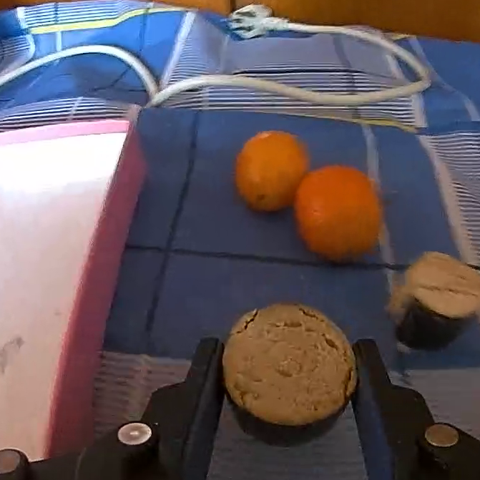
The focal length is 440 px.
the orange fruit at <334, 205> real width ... 1.3 in
